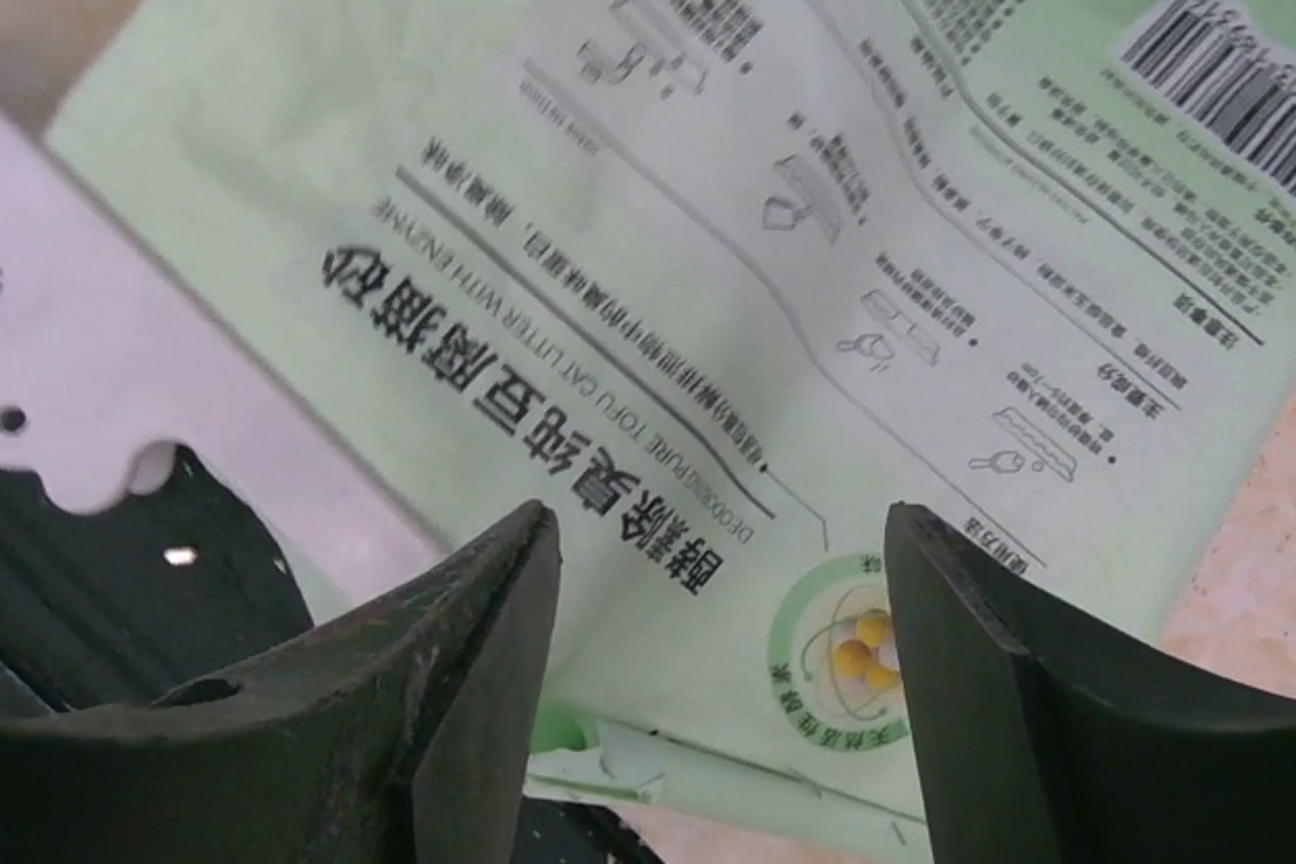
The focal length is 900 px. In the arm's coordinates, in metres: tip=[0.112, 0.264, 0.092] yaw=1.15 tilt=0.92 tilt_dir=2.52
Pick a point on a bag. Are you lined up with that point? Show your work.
Bag: at (742, 212)
Going straight down, the gripper lands at: (677, 495)
Offset right in the picture ≈ 0.012 m
Offset up in the picture ≈ 0.060 m
Picture right, in the arm's axes = (cos(yaw), sin(yaw)) = (cos(1.15), sin(1.15)) = (0.408, 0.913)
Picture up, in the arm's axes = (-sin(yaw), cos(yaw)) = (-0.913, 0.408)
Move = offset right * picture right + offset up * picture up = 0.012 * (0.408, 0.913) + 0.060 * (-0.913, 0.408) = (-0.050, 0.035) m
Target = tip + move = (0.112, 0.264) + (-0.050, 0.035) = (0.062, 0.299) m
Distance to move = sqrt((-0.050)^2 + 0.035^2) = 0.061 m
Lined up (within 0.02 m)? 0.061 >= 0.02, so no
